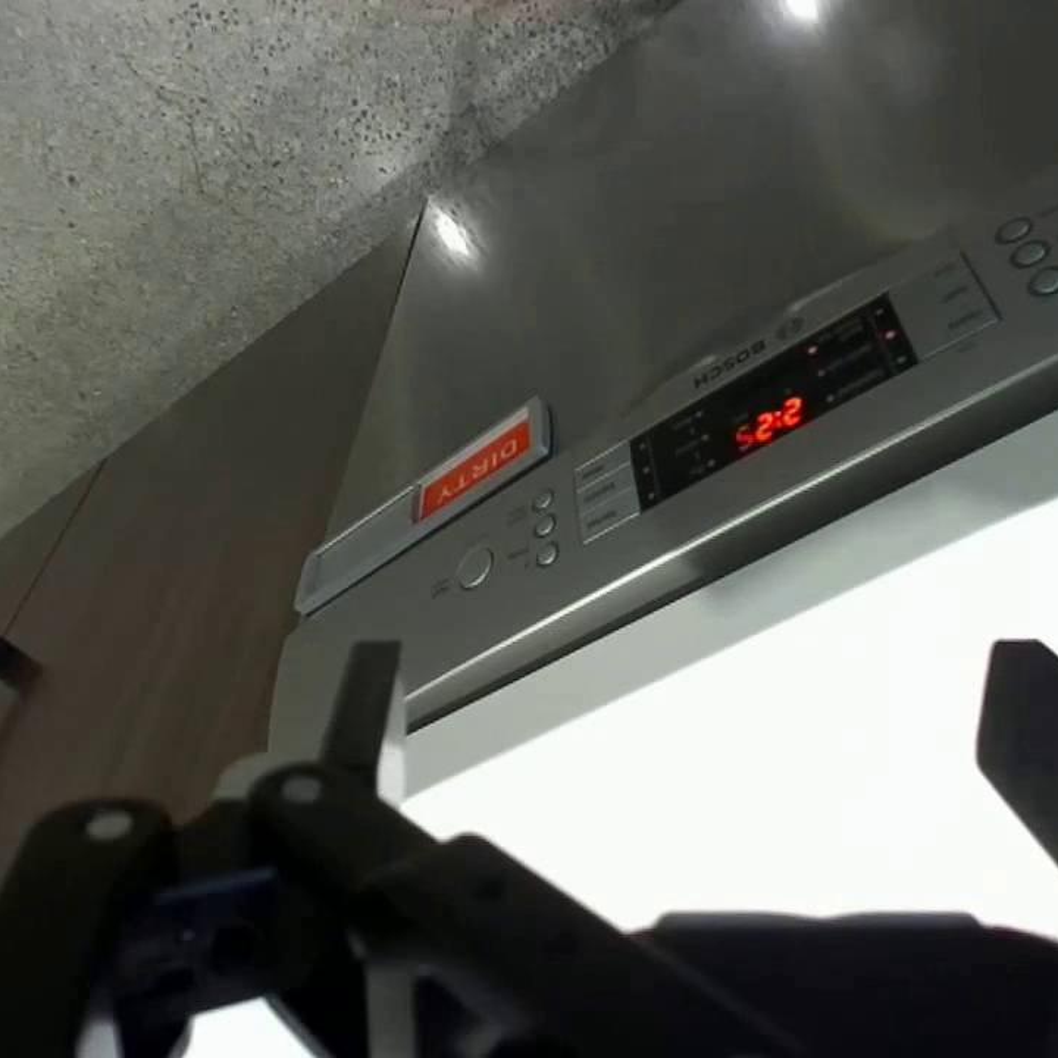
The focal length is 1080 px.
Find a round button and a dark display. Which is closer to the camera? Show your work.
Round button: pixel (1048, 281), depth ≈ 36.9 cm
Dark display: pixel (858, 350), depth ≈ 41.1 cm
Comparison: 36.9 < 41.1
Answer: round button
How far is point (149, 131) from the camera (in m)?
1.018
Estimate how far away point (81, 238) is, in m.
1.077
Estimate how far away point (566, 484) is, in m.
0.496
